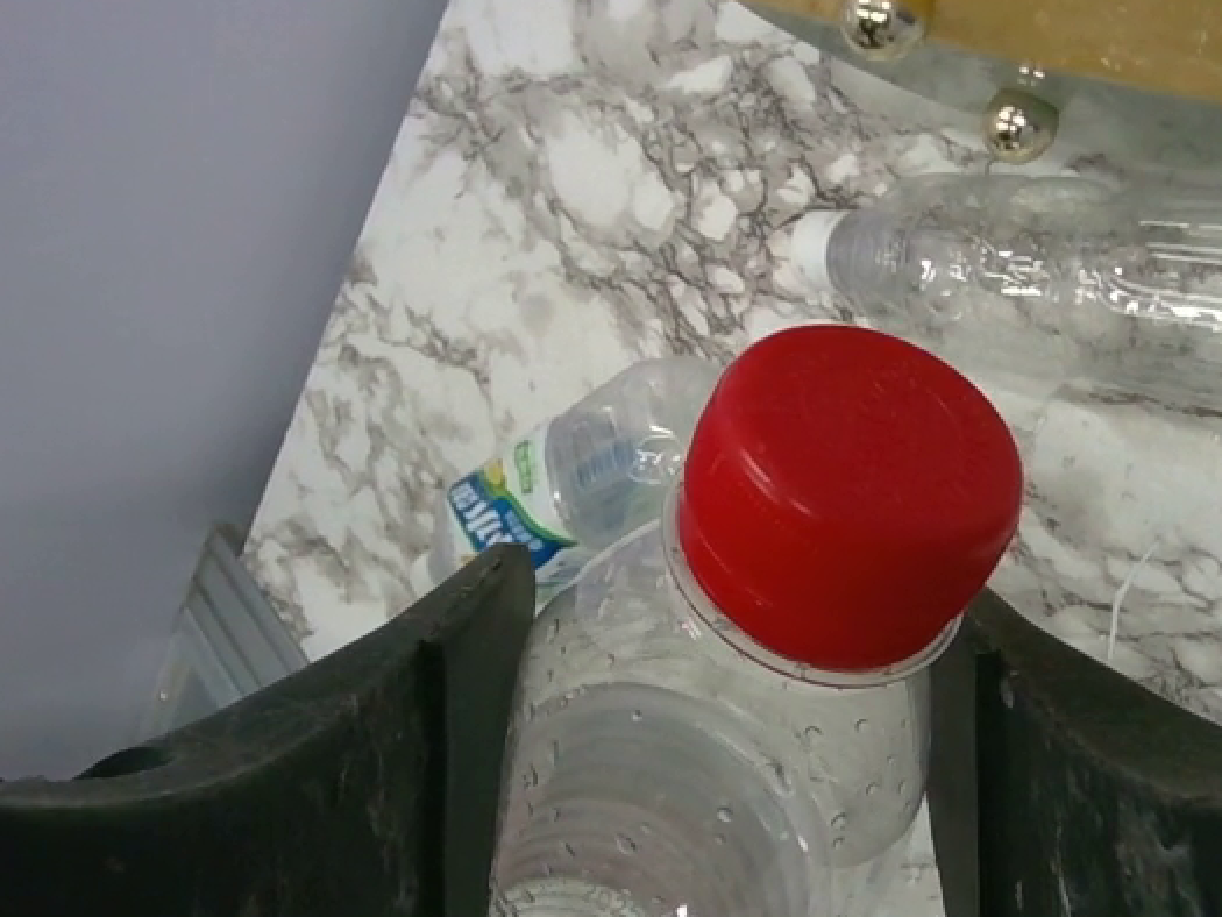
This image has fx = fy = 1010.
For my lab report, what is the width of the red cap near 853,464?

3.4 centimetres

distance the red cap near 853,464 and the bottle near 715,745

3.9 centimetres

